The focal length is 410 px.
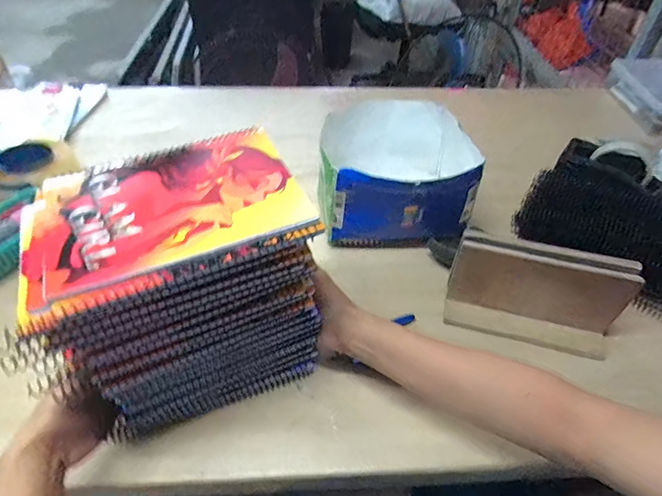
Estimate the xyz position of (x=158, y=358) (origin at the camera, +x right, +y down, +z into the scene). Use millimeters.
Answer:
(-145, 93, 348)

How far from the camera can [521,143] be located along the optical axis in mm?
1052

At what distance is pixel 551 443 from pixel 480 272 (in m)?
0.216

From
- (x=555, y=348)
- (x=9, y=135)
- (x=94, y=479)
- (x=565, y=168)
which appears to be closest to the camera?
(x=94, y=479)

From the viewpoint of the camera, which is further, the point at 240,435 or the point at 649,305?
the point at 649,305

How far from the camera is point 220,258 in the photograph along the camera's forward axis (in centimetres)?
30.5

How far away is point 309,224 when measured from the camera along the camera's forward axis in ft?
1.083

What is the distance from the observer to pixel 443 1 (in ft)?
7.980

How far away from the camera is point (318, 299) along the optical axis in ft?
1.390

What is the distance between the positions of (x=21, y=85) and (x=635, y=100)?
145.1 cm

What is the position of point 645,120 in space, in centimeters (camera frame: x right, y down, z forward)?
(71.8, -29.1, 91.8)

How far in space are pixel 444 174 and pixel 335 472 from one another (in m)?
0.528

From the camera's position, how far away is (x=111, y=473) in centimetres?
41.0

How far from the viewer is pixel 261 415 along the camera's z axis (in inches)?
18.10

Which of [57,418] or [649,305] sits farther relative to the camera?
[649,305]

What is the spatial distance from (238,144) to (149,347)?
0.652 feet

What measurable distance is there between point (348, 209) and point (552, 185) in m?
0.350

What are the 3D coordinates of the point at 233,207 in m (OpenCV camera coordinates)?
(-0.080, -0.033, 0.338)

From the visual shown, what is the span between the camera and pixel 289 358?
45.6 cm

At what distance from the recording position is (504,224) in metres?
0.687

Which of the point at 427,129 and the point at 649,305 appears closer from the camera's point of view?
the point at 649,305

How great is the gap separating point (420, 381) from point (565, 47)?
1.630m

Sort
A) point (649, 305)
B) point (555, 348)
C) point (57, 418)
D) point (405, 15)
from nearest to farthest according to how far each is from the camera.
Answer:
1. point (57, 418)
2. point (555, 348)
3. point (649, 305)
4. point (405, 15)
